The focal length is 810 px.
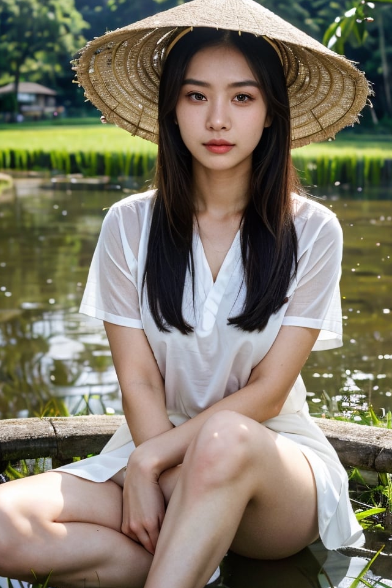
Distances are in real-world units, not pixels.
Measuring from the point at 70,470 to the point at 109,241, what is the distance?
54 centimetres

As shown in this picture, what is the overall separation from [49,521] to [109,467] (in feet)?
0.83

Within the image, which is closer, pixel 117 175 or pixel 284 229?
pixel 284 229

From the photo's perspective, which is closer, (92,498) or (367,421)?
(92,498)

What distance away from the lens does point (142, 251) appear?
75.7 inches

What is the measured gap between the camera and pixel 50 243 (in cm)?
837

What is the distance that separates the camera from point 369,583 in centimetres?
168

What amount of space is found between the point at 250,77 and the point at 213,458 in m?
0.85

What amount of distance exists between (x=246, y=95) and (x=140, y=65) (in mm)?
378

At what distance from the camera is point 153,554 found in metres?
1.70

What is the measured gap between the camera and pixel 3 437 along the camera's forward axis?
2193 millimetres

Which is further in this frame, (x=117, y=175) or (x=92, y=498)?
(x=117, y=175)

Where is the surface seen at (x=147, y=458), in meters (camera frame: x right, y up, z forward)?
(-0.10, -0.34, 1.69)

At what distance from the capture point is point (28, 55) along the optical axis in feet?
131

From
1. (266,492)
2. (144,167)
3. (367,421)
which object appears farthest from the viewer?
(144,167)

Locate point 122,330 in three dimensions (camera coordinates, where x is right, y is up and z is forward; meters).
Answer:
(-0.17, -0.08, 1.90)

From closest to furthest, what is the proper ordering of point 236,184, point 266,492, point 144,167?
point 266,492
point 236,184
point 144,167

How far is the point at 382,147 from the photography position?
70.9ft

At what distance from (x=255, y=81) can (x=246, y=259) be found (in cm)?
40

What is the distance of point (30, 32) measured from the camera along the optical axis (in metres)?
39.2

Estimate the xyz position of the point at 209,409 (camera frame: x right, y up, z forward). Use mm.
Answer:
(30, -252, 1776)

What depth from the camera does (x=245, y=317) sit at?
1.80m

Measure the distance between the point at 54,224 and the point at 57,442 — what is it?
305 inches
